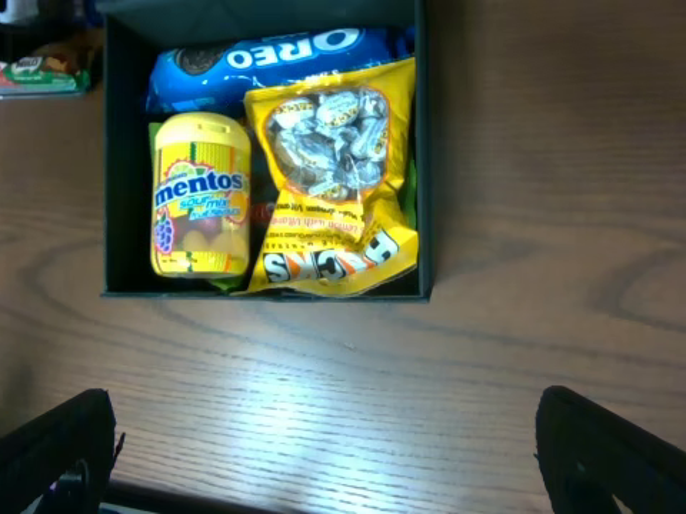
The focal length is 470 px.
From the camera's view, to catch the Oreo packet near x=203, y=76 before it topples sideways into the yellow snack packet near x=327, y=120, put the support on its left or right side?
right

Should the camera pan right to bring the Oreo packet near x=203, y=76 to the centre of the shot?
no

